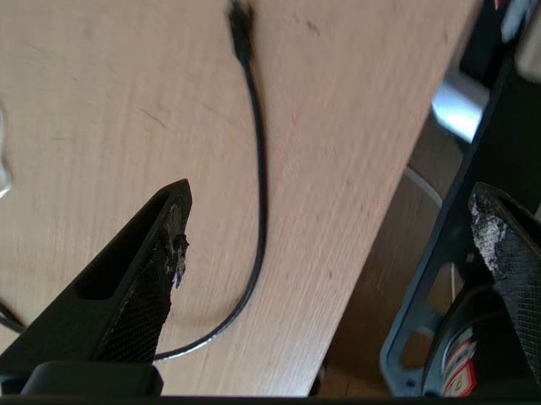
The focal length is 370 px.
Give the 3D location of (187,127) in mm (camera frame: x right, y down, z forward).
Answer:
(-56, -51, 257)

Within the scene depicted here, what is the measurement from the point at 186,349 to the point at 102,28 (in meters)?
0.249

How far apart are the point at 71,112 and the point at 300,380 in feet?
0.876

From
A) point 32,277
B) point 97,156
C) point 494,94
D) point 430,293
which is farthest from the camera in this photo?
point 32,277

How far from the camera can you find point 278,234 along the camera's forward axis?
255 millimetres

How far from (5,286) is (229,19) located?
330mm

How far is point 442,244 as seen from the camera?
0.753 ft

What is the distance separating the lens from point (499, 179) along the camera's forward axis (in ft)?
0.677

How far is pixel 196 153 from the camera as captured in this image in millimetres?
260

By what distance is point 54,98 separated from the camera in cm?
28.9

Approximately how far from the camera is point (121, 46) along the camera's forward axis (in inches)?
10.14

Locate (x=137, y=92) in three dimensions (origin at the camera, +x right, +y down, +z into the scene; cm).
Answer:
(-9.1, -7.6, 26.3)

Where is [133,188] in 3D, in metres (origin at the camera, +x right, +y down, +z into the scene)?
(-0.102, -0.011, 0.287)

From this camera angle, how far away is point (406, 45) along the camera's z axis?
0.196 metres

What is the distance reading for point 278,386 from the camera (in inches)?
11.54

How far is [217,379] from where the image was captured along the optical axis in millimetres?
313

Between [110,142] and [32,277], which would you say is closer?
[110,142]

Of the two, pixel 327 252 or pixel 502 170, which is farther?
pixel 327 252

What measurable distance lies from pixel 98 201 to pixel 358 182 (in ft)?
0.668

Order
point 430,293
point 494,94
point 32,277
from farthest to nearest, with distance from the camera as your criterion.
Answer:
1. point 32,277
2. point 430,293
3. point 494,94

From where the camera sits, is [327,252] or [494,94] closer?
[494,94]

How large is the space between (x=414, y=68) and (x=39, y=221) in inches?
12.48

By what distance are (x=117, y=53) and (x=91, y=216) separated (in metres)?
0.129
